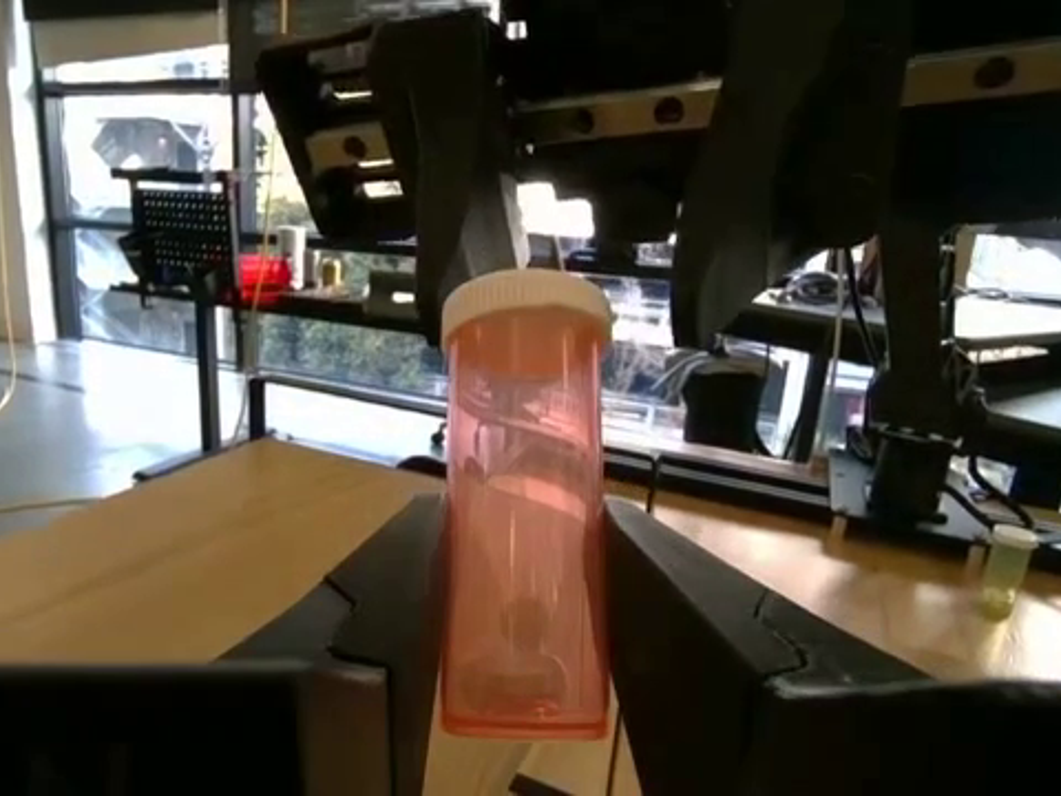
[request] Could you tell me how long the pink bottle located at 527,319 is in the real world (centimeters)? Answer in JSON.
[reply] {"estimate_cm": 6.6}
[request] Please tell me the depth of the pink bottle located at 527,319 as seen from the camera. Measure in centimeters. Answer in JSON.
[reply] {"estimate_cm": 10.8}
[request] Could you tell me whether the pink bottle located at 527,319 would fit into a gap 3.4 centimeters wide? Answer in JSON.
[reply] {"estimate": true}
